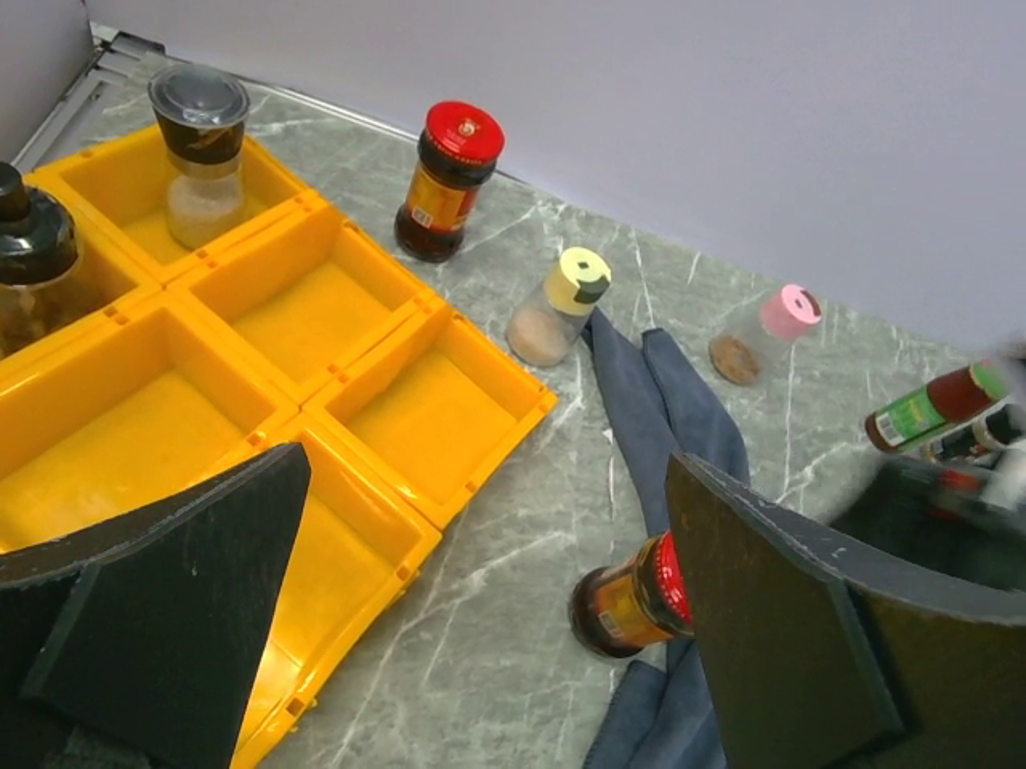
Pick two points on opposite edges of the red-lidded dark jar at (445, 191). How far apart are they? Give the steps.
Real span: about 14.3 cm
Opposite edges: (424, 260), (473, 106)
Span in pixels = sqrt((473 - 424)^2 + (260 - 106)^2) = 162 px
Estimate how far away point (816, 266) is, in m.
0.779
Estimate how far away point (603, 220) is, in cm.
72.4
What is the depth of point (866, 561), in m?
0.085
